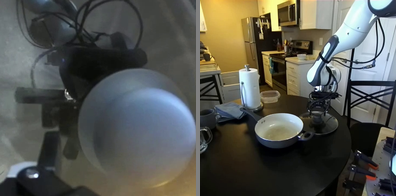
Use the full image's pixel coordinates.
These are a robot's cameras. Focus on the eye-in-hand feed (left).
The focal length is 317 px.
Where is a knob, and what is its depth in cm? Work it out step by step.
Location: (145, 132)
Edges: (107, 76), (164, 183)
Apparent span = √((164 − 107)² + (183 − 76)²) = 121 px
True span ≈ 6.2 cm
Distance = focal length × true span ÷ apparent span = 317 × 6.2 ÷ 121 = 16.2 cm
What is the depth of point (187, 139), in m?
0.149
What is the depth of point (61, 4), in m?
0.190
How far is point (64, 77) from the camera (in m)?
0.201
